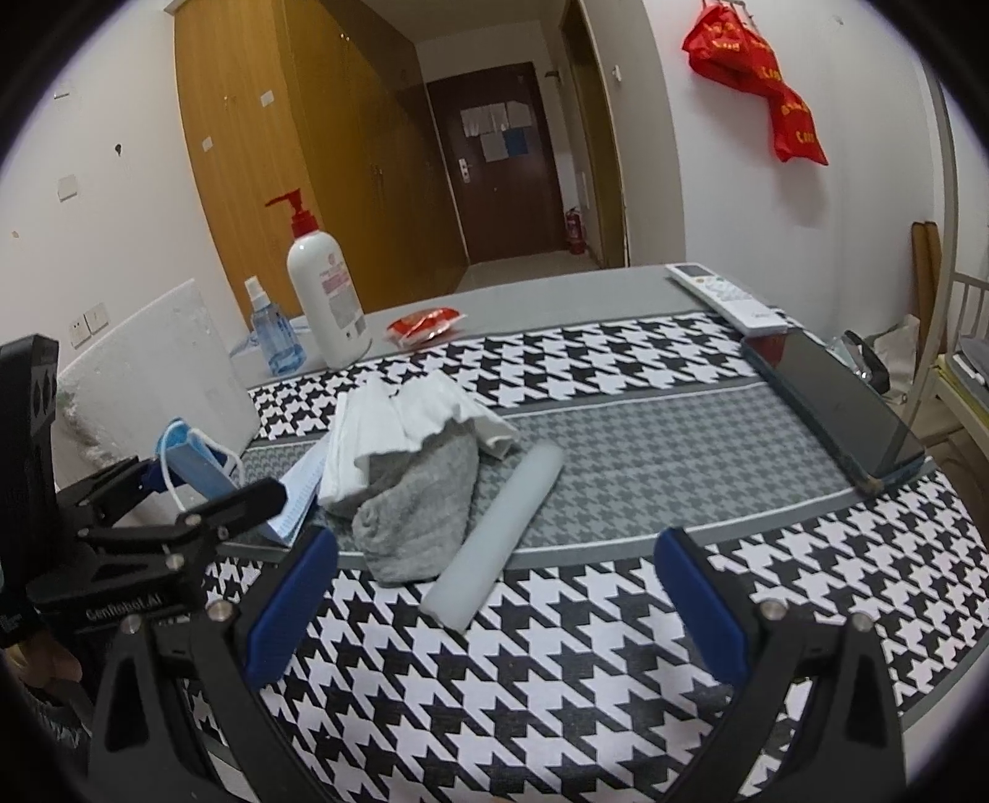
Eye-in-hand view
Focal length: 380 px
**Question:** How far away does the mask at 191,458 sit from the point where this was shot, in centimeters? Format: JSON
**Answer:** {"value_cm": 14.0}

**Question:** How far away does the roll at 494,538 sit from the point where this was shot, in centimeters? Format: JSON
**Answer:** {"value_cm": 16.2}

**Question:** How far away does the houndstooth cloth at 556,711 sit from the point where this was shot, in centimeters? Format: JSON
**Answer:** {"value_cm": 10.4}

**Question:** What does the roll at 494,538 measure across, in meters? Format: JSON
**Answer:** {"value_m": 0.021}

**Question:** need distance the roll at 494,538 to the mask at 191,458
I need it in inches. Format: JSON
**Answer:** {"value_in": 6.0}

